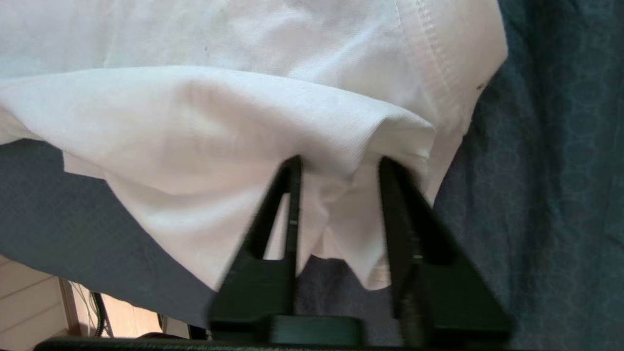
Distance of the spot at pixel <316, 306> from the lens, in mm? Number only.
Answer:
177
depth of the spot at pixel <228, 234>
[mm] Number only.
Answer:
151
If I drew a straight line from the spot at pixel <172, 283> to the spot at pixel <316, 306>, how long would it be, in mm? Number only.
Answer:
113
What's the distance from my viewpoint to the spot at pixel <172, 283>, in mm? Number only.
Answer:
224
